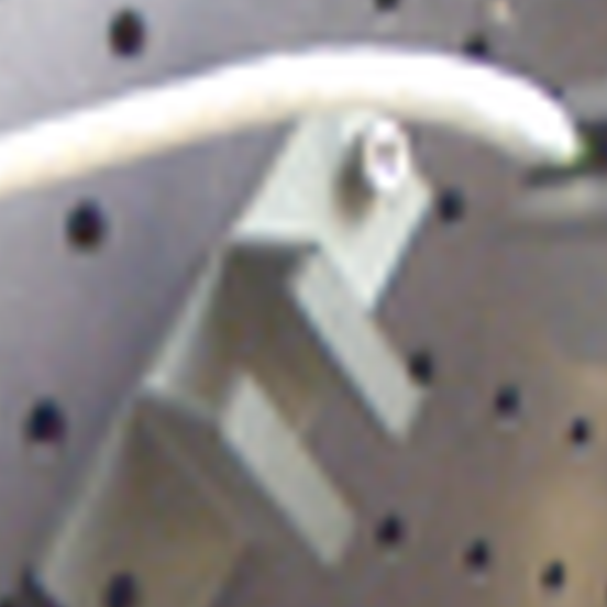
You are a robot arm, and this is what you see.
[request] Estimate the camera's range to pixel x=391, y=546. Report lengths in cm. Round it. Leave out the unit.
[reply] 23
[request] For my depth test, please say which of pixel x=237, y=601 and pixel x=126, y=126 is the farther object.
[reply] pixel x=237, y=601
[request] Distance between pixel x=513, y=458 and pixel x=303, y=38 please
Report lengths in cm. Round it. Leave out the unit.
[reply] 9
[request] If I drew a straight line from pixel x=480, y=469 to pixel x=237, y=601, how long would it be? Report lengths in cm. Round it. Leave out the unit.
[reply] 6
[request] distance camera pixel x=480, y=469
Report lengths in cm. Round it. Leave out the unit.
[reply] 24
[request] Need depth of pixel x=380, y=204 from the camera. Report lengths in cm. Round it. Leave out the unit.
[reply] 22
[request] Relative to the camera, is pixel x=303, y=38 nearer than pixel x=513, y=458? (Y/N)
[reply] Y
